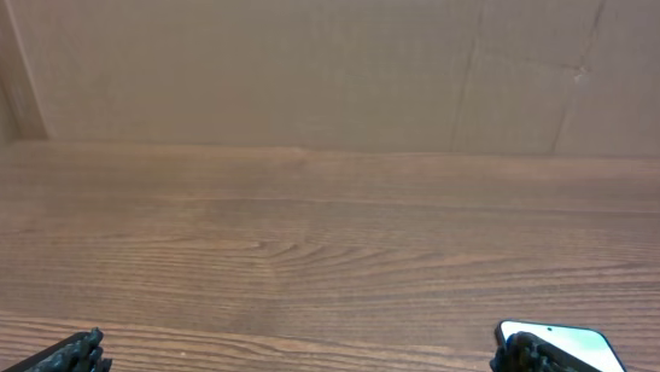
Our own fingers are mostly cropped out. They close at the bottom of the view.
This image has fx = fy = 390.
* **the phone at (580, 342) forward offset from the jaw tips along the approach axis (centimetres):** 14.5
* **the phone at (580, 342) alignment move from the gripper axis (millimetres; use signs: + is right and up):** (+214, -137)
